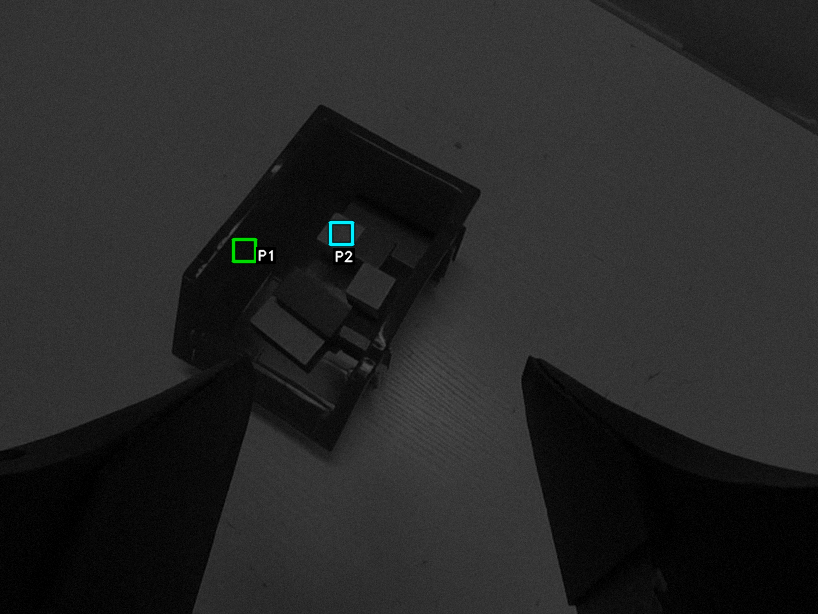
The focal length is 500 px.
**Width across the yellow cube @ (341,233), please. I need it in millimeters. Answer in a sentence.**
The width across the yellow cube @ (341,233) works out to 24 millimetres.

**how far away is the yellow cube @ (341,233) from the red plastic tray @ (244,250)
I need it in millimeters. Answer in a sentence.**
A straight line from the red plastic tray @ (244,250) to the yellow cube @ (341,233) would be 69 millimetres long.

